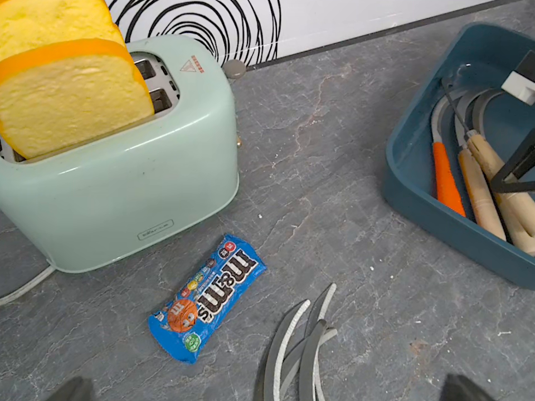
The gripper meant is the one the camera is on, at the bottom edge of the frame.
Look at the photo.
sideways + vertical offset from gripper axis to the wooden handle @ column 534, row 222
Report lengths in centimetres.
29.9 centimetres to the right, 14.1 centimetres down
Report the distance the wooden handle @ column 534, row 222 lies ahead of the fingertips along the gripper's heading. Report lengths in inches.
11.3 inches
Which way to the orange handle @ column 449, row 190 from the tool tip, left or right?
right
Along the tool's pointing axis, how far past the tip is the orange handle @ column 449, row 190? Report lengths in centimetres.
34.6 centimetres
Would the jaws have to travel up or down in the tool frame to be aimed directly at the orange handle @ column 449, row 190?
down
